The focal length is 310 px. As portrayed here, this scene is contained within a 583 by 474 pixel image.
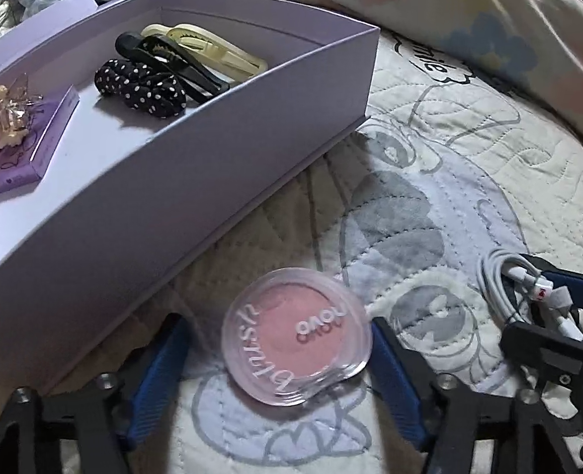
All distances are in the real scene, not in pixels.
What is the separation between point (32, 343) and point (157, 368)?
0.149 feet

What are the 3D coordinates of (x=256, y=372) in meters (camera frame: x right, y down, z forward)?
(-0.011, 0.044, 0.093)

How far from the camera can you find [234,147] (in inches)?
3.92

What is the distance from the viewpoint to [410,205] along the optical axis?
151 mm

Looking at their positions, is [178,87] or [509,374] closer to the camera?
[509,374]

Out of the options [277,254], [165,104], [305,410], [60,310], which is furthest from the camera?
[165,104]

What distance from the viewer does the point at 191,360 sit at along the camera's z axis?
0.335 feet

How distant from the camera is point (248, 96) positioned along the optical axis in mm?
89

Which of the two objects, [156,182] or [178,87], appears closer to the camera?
[156,182]

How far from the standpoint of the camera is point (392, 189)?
0.154 m

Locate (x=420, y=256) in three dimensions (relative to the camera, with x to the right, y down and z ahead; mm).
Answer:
(59, 9, 133)

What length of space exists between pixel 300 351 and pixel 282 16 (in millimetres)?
179

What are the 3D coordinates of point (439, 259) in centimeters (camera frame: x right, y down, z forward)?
(7.0, 1.0, 13.4)

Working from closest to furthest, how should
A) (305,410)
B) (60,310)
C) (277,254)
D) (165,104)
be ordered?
(60,310) → (305,410) → (277,254) → (165,104)

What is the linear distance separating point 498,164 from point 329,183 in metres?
0.142

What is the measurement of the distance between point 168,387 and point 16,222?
0.133 meters

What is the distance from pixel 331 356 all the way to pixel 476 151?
182 millimetres

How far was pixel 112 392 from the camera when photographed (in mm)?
65

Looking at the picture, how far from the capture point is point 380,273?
0.127 meters

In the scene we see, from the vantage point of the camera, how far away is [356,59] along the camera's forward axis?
0.122m

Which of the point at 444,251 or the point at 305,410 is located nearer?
the point at 305,410

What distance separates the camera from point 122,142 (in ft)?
0.500

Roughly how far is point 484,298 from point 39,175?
252 mm
